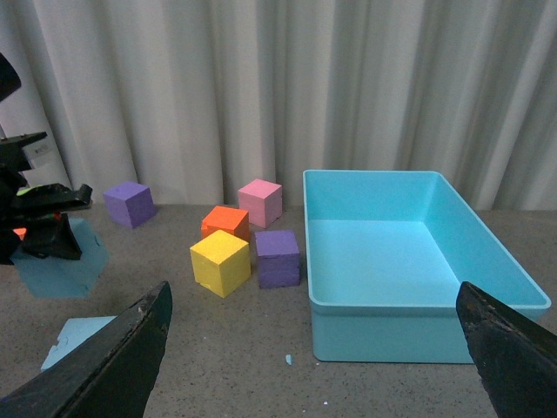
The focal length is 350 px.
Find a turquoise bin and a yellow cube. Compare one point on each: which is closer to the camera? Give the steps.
Turquoise bin: pixel (395, 239), depth ≈ 60.3 cm
Yellow cube: pixel (219, 256), depth ≈ 46.9 cm
Depths: 46.9 < 60.3
Answer: yellow cube
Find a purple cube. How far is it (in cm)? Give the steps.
Location: (128, 200)
Edge pixels: (110, 213), (151, 194)
Size in pixels = √((151 - 110)² + (213 - 194)²) = 45 px
Physical size ≈ 8.4 cm
Depth = focal length × physical size / size in pixels = 350 × 8.4 / 45 = 65.3 cm
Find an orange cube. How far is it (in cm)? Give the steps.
Location: (229, 219)
Edge pixels: (202, 221), (248, 224)
Size in pixels = √((248 - 202)² + (224 - 221)²) = 46 px
Physical size ≈ 7.4 cm
Depth = focal length × physical size / size in pixels = 350 × 7.4 / 46 = 56.3 cm
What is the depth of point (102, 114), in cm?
62.2
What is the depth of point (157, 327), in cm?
8.8
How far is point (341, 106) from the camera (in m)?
0.662
